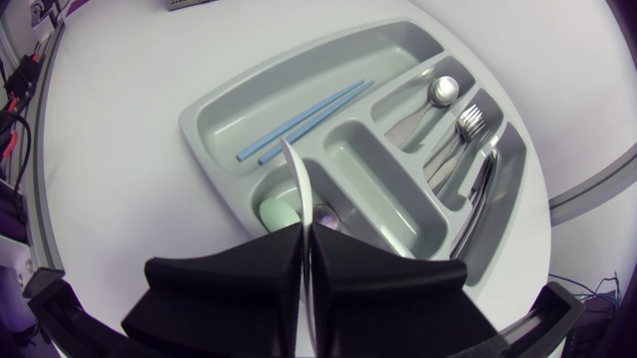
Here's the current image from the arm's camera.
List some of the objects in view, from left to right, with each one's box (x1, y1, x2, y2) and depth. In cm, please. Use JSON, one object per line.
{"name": "gray cutlery tray", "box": [179, 20, 527, 285], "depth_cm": 18.8}
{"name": "blue chopstick", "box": [236, 80, 364, 161], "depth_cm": 19.1}
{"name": "blue chopstick", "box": [259, 81, 374, 165], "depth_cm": 20.4}
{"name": "metal spoon", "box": [313, 204, 341, 232], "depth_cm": 16.8}
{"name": "metal spoon", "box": [385, 76, 459, 147], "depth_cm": 27.0}

